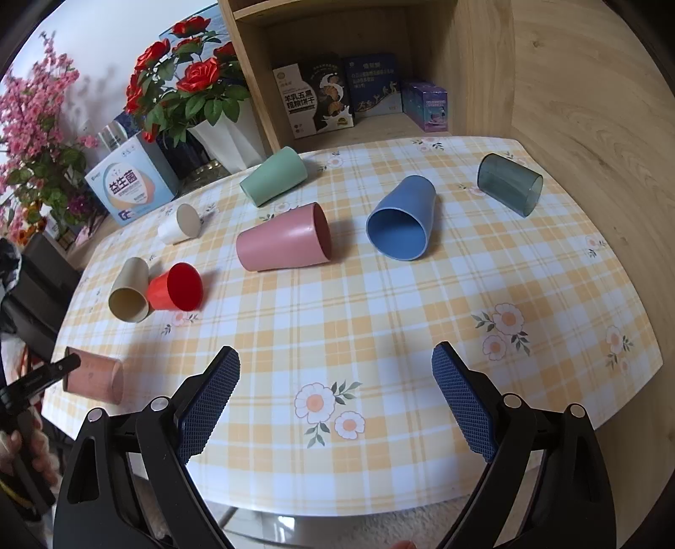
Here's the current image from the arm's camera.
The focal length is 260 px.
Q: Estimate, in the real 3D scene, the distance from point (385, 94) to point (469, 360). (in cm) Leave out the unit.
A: 74.5
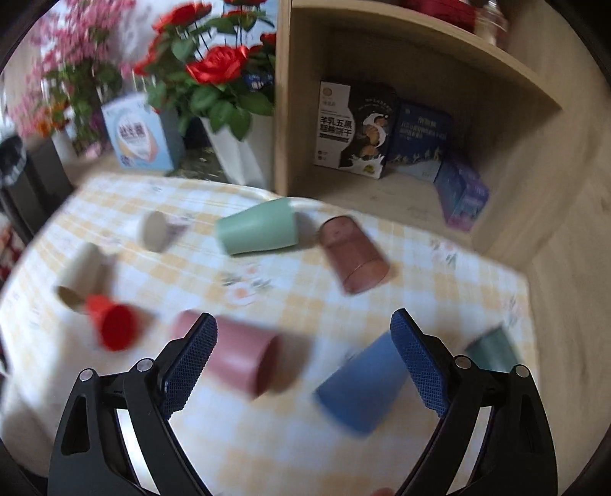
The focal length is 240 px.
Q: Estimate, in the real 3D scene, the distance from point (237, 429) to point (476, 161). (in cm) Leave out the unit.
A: 69.3
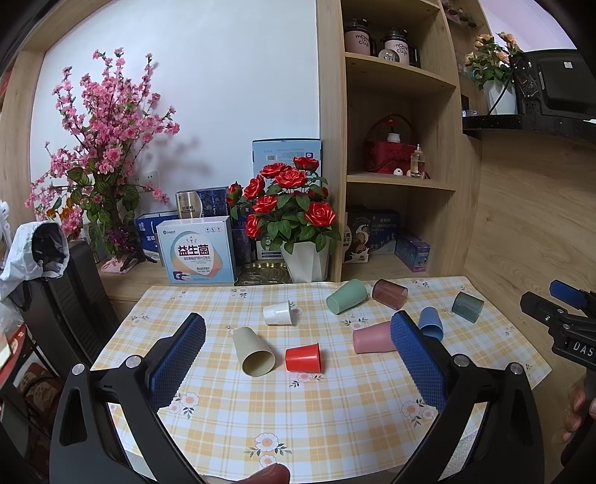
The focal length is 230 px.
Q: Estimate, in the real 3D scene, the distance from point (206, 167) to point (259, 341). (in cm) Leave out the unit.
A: 79.9
